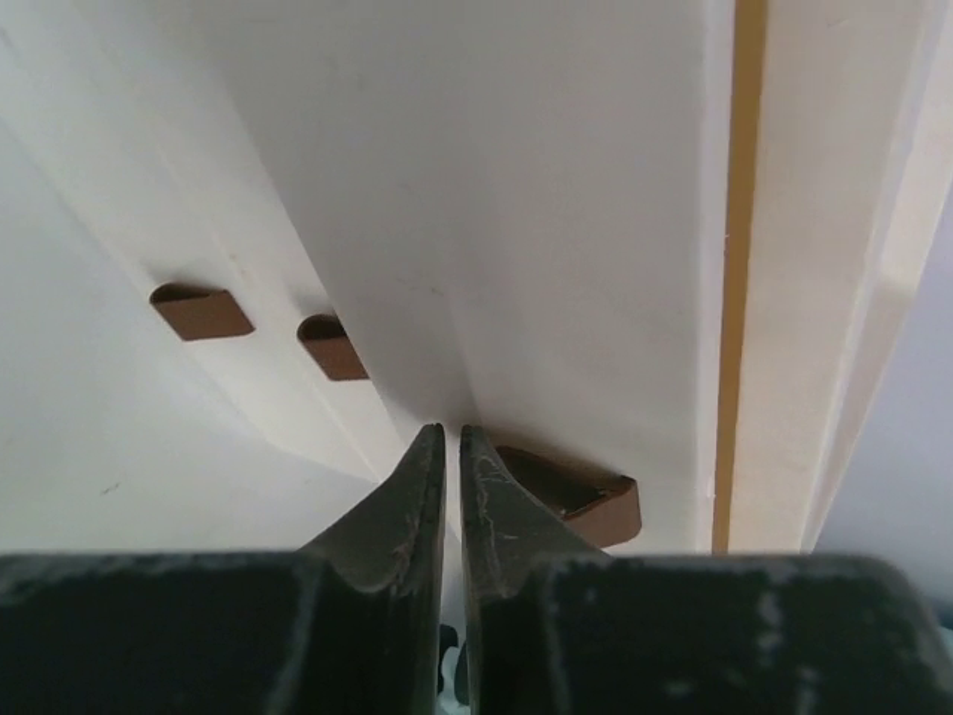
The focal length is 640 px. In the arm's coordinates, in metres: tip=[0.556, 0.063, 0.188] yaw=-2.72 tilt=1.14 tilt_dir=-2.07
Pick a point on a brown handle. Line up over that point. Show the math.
Brown handle: pixel (577, 499)
Going straight down, the gripper lands at: (45, 341)
Gap right in the picture ≈ 0.005 m
Gap up in the picture ≈ -0.011 m
Picture right, in the arm's axes = (cos(yaw), sin(yaw)) = (cos(-2.72), sin(-2.72)) = (-0.912, -0.409)
Picture up, in the arm's axes = (-sin(yaw), cos(yaw)) = (0.409, -0.912)
Move = gap right × picture right + gap up × picture up = 0.005 × (-0.912, -0.409) + (-0.011) × (0.409, -0.912) = (-0.009, 0.008) m
Goal = tip + move = (0.556, 0.063) + (-0.009, 0.008) = (0.547, 0.071) m
Length of the move = √((-0.009)² + 0.008²) = 0.012 m
Already lined up (within 0.02 m)? 0.012 < 0.02, so yes
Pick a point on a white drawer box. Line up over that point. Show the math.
White drawer box: pixel (539, 224)
Going straight down, the gripper lands at: (45, 341)
Gap right in the picture ≈ -0.017 m (as if seen from straight overhead; perspective puts the point's pixel right of the landing spot)
Gap up in the picture ≈ 0.052 m
Picture right, in the arm's axes = (cos(yaw), sin(yaw)) = (cos(-2.72), sin(-2.72)) = (-0.912, -0.409)
Picture up, in the arm's axes = (-sin(yaw), cos(yaw)) = (0.409, -0.912)
Move = gap right × picture right + gap up × picture up = -0.017 × (-0.912, -0.409) + 0.052 × (0.409, -0.912) = (0.037, -0.040) m
Goal = tip + move = (0.556, 0.063) + (0.037, -0.040) = (0.593, 0.023) m
Length of the move = √(0.037² + (-0.040)²) = 0.054 m
Already lined up (within 0.02 m)? 0.054 ≥ 0.02, so no
